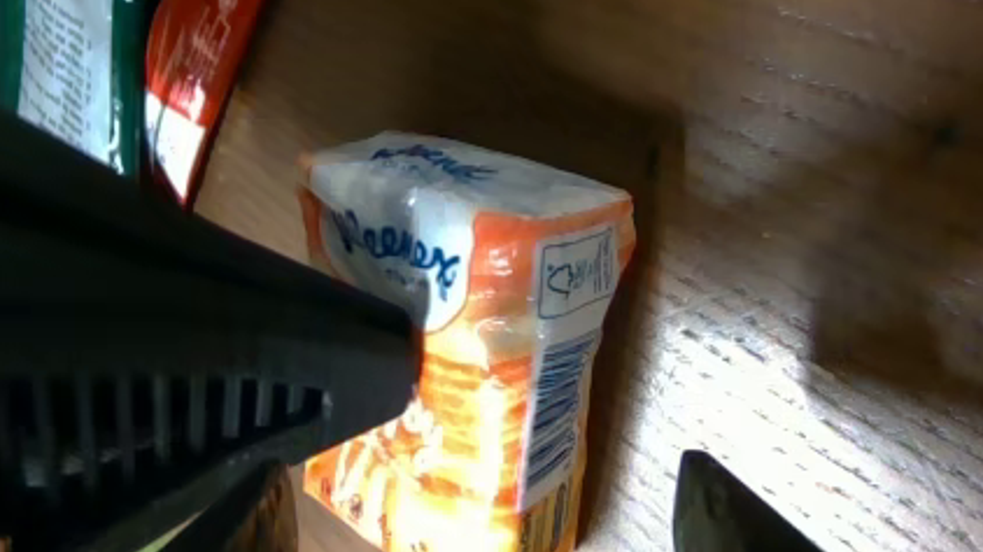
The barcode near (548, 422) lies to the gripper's right.
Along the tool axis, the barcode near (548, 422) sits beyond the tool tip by 0.8 inches.
